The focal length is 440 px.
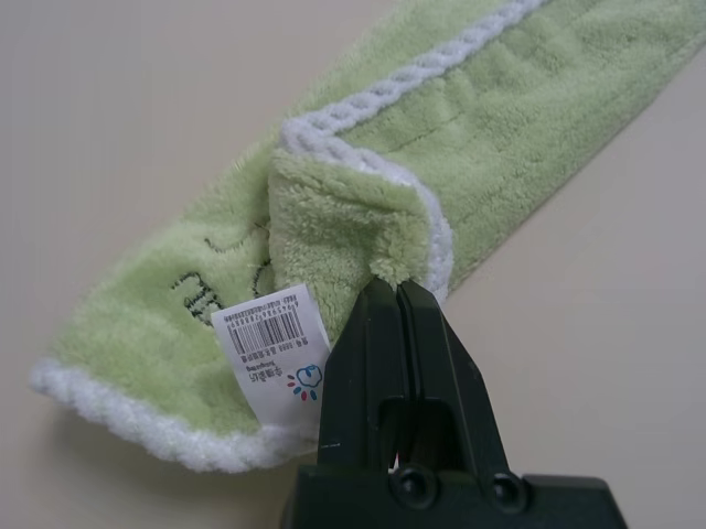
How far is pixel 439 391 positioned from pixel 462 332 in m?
0.087

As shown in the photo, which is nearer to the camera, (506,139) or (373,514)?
(373,514)

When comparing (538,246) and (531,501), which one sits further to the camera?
(538,246)

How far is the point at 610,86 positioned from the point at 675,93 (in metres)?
0.039

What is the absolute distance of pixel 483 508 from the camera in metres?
0.060

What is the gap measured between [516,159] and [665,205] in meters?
0.071

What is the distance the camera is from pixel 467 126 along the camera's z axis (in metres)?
0.151

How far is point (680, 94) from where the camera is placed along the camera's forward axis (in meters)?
0.171

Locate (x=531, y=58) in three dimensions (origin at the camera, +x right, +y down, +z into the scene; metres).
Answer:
(0.064, -0.075, 0.156)

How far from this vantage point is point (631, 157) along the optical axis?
0.561 ft

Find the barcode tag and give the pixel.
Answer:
[270,341]

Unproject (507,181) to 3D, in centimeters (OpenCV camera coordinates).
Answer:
(5.3, -2.9, 14.8)

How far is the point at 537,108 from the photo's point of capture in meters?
0.152

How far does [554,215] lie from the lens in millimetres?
167

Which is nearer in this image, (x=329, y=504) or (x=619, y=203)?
(x=329, y=504)

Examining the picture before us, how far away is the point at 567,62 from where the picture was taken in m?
0.156

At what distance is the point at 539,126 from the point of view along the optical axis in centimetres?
15.1

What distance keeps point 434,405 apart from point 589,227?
12.5 cm
